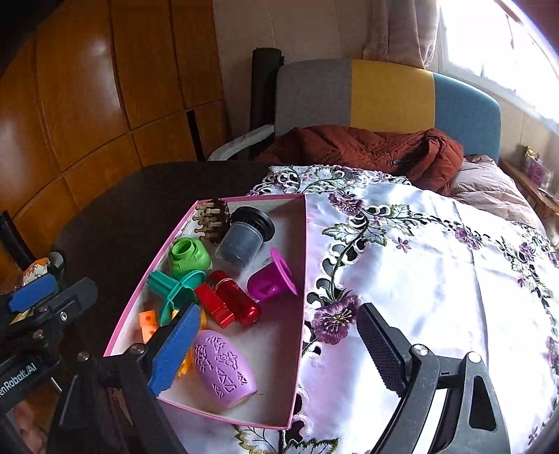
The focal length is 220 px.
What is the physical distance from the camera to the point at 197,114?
1029 mm

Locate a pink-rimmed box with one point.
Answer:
(299, 279)

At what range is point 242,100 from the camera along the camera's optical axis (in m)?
1.198

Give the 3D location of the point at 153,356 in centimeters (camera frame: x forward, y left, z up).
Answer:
(6.3, 4.7, -4.2)

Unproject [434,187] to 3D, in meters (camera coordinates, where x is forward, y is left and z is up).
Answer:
(0.495, -0.460, 0.169)

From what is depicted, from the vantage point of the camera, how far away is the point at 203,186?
1.521 feet

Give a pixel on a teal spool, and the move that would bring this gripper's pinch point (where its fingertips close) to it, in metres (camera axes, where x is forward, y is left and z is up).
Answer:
[175,286], offset (0.067, 0.105, -0.006)

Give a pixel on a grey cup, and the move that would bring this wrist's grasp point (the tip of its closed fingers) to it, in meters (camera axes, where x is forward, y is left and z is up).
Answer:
(245, 237), offset (0.109, 0.038, 0.044)

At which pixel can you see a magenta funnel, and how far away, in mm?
[273,279], 199 mm

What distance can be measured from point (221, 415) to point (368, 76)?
3.605 feet

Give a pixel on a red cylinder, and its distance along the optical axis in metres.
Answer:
(236,300), 0.196 metres

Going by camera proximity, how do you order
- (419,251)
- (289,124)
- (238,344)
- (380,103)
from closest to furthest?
1. (238,344)
2. (419,251)
3. (380,103)
4. (289,124)

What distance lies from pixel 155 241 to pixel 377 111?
0.925 metres

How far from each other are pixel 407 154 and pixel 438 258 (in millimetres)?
485

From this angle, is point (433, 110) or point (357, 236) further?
point (433, 110)

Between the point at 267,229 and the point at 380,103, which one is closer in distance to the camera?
the point at 267,229

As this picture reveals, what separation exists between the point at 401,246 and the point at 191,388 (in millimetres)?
298

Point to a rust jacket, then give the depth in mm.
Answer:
(367, 146), 652 mm

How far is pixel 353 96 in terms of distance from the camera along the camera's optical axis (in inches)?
28.52

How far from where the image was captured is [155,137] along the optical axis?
0.860 metres

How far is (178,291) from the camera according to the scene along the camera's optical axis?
19.6 cm

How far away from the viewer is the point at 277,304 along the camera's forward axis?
8.46 inches

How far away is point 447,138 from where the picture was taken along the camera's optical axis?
51.0cm
